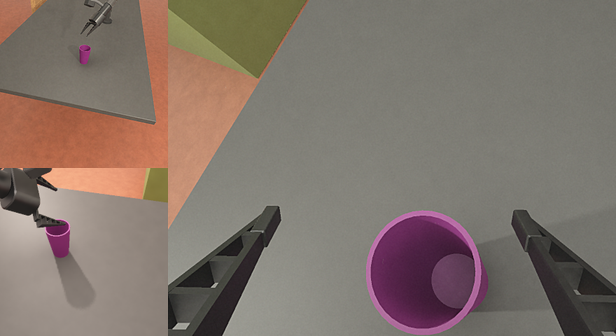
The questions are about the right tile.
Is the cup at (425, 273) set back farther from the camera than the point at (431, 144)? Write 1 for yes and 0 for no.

0

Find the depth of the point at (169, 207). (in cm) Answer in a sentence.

Looking through the camera, the point at (169, 207) is about 142.3 cm away.

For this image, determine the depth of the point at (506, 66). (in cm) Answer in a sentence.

The camera sees the point at (506, 66) at a depth of 33.4 cm.

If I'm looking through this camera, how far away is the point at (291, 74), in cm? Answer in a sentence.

Relative to the camera, the point at (291, 74) sits at a depth of 43.7 cm.

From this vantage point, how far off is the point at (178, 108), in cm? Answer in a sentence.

The camera is separated from the point at (178, 108) by 161.3 cm.

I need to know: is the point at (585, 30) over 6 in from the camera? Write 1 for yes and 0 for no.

1

